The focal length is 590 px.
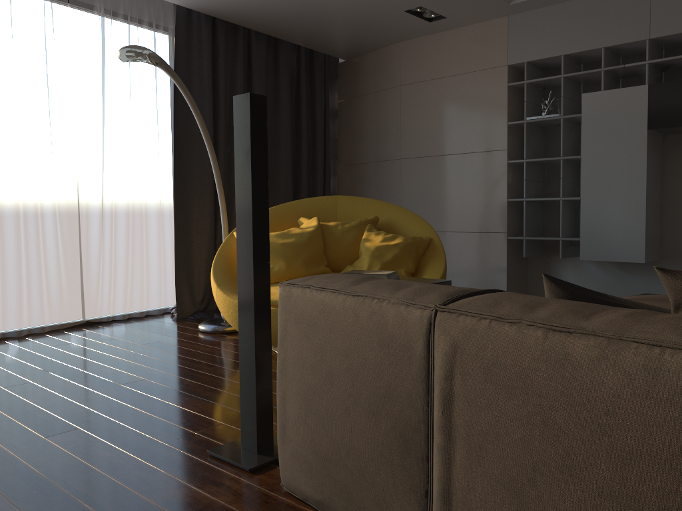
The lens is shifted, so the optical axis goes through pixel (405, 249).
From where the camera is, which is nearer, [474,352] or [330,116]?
[474,352]

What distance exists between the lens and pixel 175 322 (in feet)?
15.5

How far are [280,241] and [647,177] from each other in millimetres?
2650

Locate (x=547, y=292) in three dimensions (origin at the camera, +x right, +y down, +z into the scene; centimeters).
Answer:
(33, 10, 138)

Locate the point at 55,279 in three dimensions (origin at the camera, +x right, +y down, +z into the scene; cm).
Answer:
(-259, 22, 433)

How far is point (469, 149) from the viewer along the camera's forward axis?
16.9ft

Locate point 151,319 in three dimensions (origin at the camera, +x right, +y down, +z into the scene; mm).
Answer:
(-2113, 578, 4874)

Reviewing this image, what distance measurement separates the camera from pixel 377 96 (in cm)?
587

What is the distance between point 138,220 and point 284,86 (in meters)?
1.88

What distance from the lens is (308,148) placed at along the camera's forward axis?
6.12 meters

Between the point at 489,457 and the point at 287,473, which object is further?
the point at 287,473

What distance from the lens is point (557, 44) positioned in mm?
4595

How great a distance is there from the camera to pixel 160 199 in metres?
5.08

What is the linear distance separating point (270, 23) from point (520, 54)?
2.14 metres

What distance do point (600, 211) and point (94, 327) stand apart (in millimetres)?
3984

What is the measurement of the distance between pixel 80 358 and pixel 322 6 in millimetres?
3086

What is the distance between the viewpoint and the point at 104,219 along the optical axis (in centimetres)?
466

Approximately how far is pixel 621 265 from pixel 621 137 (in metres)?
1.06

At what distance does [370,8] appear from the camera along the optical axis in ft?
15.3

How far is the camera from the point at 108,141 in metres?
4.65

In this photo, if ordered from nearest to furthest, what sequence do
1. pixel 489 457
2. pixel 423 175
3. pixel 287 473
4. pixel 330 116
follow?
1. pixel 489 457
2. pixel 287 473
3. pixel 423 175
4. pixel 330 116

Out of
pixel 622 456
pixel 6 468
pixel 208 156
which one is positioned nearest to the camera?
pixel 622 456

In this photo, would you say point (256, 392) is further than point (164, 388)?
No
